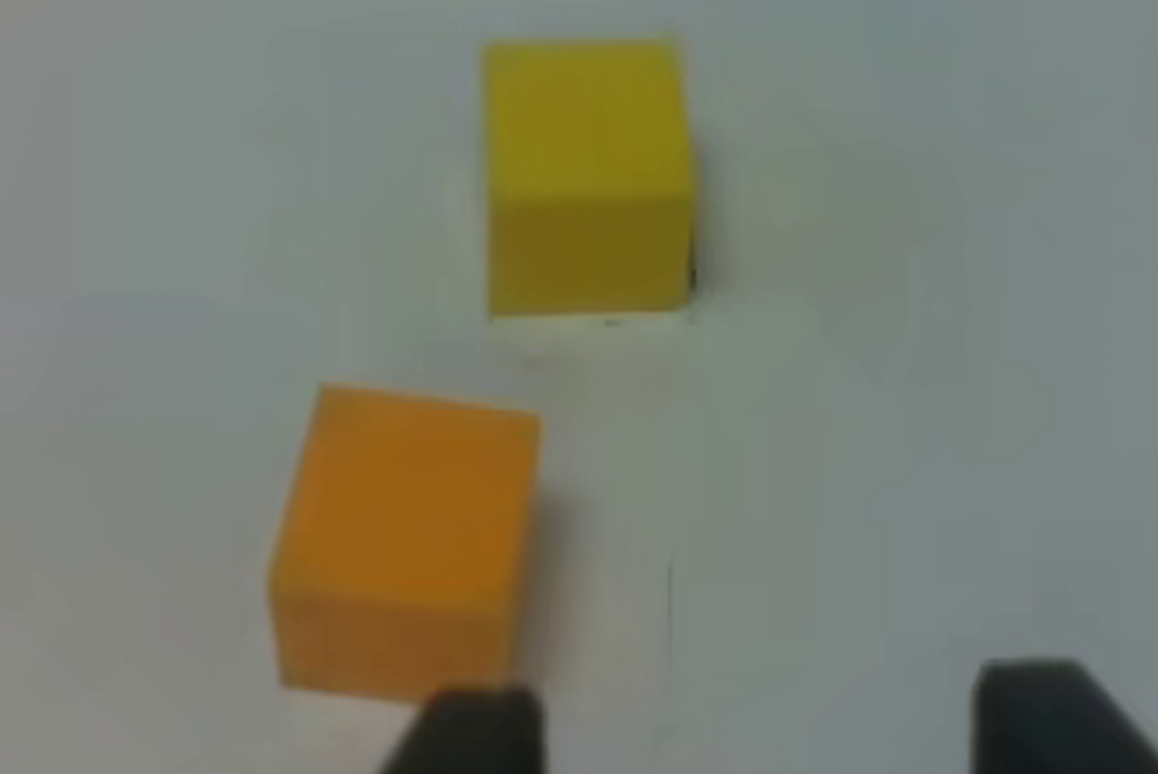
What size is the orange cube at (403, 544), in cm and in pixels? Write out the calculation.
Real span ≈ 5.3 cm
Edge pixels: (383, 700), (423, 398)
Apparent span = √((423 - 383)² + (700 - 398)²) = 305 px
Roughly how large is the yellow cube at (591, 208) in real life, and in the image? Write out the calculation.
Real span ≈ 5.5 cm
Edge pixels: (585, 41), (595, 314)
Apparent span = √((595 - 585)² + (314 - 41)²) = 273 px
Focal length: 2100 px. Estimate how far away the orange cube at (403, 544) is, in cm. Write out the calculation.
Depth = focal length · real span / apparent span = 2100 · 5.3 / 305 = 36.5 cm
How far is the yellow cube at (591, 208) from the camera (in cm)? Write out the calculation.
Depth = focal length · real span / apparent span = 2100 · 5.5 / 273 = 42.3 cm
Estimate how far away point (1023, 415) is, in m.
0.419
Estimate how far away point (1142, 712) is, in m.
0.378
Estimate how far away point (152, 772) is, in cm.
36.2
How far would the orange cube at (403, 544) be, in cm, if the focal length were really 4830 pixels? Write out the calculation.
Depth = focal length · real span / apparent span = 4830 · 5.3 / 305 = 83.9 cm
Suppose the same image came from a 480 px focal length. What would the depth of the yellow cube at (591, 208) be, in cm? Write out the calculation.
Depth = focal length · real span / apparent span = 480 · 5.5 / 273 = 9.7 cm
